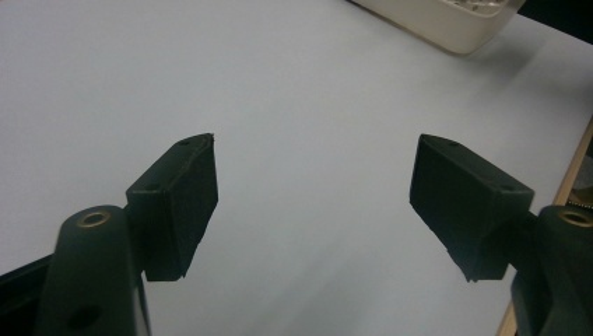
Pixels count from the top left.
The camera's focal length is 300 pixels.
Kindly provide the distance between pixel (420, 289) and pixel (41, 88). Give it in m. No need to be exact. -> 0.31 metres.
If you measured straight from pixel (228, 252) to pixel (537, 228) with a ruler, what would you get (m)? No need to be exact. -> 0.15 metres.
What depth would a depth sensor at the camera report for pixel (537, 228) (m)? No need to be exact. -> 0.07 metres.
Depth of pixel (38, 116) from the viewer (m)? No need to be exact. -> 0.22 metres.
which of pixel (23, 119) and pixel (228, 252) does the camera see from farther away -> Pixel (23, 119).
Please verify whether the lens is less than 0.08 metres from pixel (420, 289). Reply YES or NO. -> NO.
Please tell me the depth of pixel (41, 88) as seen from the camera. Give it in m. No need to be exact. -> 0.24 metres.
